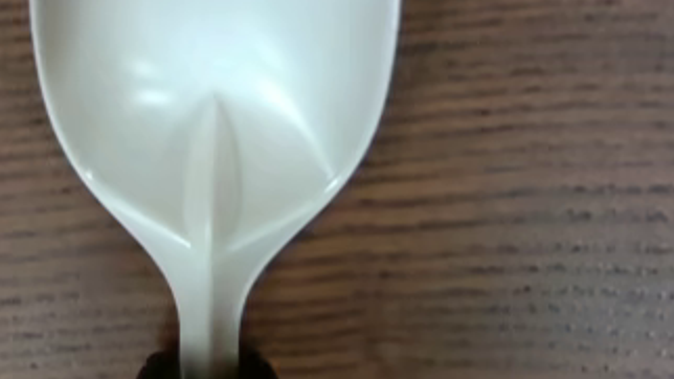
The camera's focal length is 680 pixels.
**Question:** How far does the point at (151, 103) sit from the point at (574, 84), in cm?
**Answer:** Best guess: 5.0 centimeters.

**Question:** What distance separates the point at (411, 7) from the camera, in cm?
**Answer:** It's 8.0 centimeters away.

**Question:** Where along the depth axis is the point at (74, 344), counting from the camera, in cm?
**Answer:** The point at (74, 344) sits about 9.3 centimeters away.

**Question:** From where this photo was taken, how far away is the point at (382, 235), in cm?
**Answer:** The point at (382, 235) sits about 9.1 centimeters away.

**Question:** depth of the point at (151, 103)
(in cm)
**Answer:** Maybe 7.7 centimeters.

